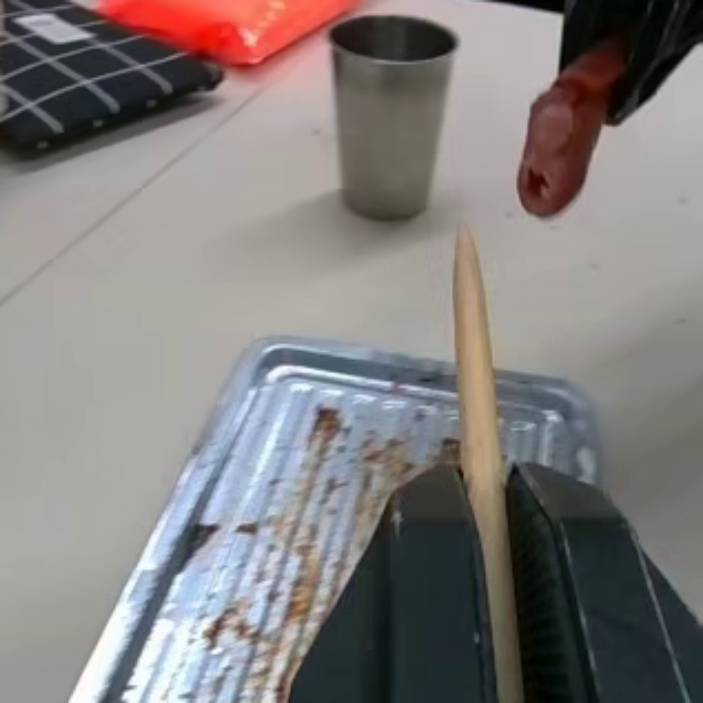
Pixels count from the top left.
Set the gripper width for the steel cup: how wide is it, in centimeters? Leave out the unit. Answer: 5.2
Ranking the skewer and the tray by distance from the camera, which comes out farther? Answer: tray
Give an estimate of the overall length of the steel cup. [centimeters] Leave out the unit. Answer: 10.0
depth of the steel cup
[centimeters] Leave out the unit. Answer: 41.3
